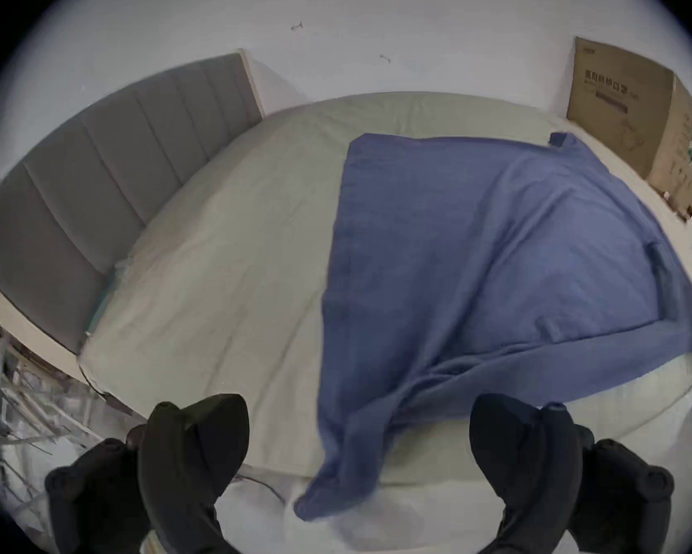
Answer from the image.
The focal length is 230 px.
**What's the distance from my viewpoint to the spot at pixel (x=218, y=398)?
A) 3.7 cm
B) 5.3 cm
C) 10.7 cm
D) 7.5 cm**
D

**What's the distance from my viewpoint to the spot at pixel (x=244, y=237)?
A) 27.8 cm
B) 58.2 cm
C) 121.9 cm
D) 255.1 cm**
A

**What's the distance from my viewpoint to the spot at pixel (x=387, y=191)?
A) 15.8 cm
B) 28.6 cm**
B

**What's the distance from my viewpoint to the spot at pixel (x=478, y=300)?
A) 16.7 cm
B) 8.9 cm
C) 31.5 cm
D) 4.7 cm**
A

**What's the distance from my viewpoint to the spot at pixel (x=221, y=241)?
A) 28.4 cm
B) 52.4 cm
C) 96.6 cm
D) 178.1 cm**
A

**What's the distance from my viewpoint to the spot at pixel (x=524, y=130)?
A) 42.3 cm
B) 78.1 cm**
A

